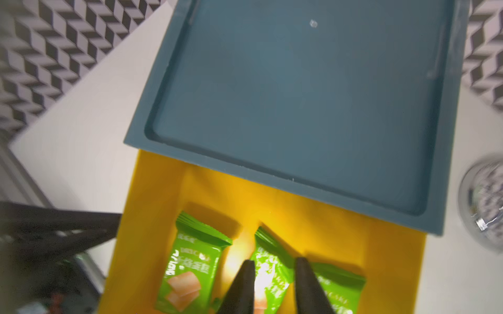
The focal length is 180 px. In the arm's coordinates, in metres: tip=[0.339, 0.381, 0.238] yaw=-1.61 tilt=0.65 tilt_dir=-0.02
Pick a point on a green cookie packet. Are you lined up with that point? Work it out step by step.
Green cookie packet: pixel (341, 284)
Spot straight below the gripper: (261, 231)
Gap right in the picture ≈ 0.073 m
Gap up in the picture ≈ -0.041 m
Picture right, in the arm's axes = (cos(yaw), sin(yaw)) = (cos(-1.61), sin(-1.61)) = (-0.039, -0.999)
Picture up, in the arm's axes = (-sin(yaw), cos(yaw)) = (0.999, -0.039)
Move = gap right × picture right + gap up × picture up = 0.073 × (-0.039, -0.999) + (-0.041) × (0.999, -0.039) = (-0.044, -0.071) m
Target = tip + move = (0.339, 0.381) + (-0.044, -0.071) = (0.295, 0.310) m
Length of the move = √((-0.044)² + (-0.071)²) = 0.084 m
Lined up (within 0.02 m)? 0.084 ≥ 0.02, so no
